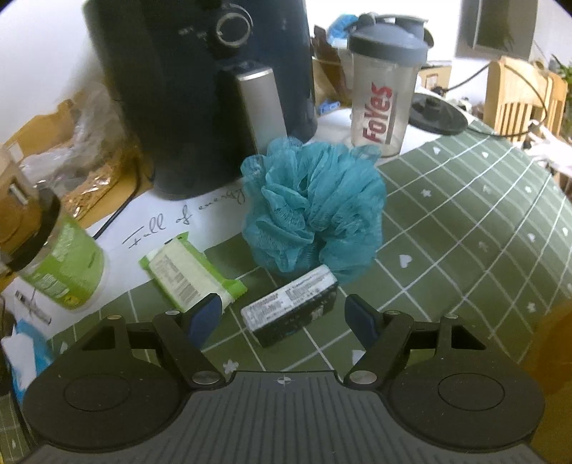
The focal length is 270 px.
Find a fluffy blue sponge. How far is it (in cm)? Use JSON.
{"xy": [314, 211], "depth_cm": 18.7}
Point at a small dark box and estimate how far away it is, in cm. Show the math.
Pixel: (290, 309)
Opposite edges: (248, 331), (338, 282)
Span in the image = √((338 − 248)² + (331 − 282)²) = 102 px
True span ≈ 7.2 cm
Distance = focal length × true span ÷ span in the image = 270 × 7.2 ÷ 102 = 19.1 cm
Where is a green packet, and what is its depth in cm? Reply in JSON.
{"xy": [187, 273], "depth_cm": 23.8}
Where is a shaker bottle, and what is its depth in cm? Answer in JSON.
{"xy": [384, 96], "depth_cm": 24.7}
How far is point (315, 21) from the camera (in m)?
0.506
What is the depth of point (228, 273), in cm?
25.7
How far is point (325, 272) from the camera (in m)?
0.193
